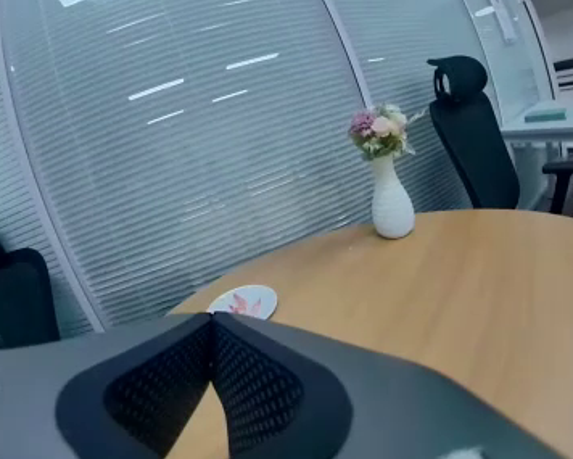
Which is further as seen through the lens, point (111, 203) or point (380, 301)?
point (111, 203)

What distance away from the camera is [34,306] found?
1.437ft

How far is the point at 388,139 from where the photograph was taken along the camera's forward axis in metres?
0.52

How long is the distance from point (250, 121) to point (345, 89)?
1.182 ft

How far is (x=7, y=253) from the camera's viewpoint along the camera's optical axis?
0.40 m

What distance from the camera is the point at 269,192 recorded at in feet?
2.45

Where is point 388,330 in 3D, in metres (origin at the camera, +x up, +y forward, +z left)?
(-0.172, 0.417, -0.179)

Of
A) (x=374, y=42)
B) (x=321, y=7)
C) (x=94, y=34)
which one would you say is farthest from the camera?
(x=374, y=42)

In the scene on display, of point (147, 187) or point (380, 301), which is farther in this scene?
point (147, 187)

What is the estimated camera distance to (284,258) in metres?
0.71

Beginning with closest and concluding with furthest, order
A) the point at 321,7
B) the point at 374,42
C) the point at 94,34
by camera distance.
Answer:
the point at 94,34 < the point at 321,7 < the point at 374,42

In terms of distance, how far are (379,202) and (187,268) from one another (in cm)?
56.9

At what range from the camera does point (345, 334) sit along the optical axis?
17.09 inches

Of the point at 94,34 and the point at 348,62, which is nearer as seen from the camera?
the point at 94,34

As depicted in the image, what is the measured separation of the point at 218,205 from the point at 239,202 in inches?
2.53

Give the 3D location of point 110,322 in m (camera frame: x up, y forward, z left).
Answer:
(-0.336, 0.650, 0.556)

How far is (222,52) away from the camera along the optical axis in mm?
590

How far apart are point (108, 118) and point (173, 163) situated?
23.7cm

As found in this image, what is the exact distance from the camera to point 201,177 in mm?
659

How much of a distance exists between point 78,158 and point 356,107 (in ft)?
3.01

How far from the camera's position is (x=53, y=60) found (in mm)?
390

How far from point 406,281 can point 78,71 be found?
3.292 ft

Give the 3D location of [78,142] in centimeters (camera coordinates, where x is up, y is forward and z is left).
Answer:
(24.1, 49.2, 58.2)
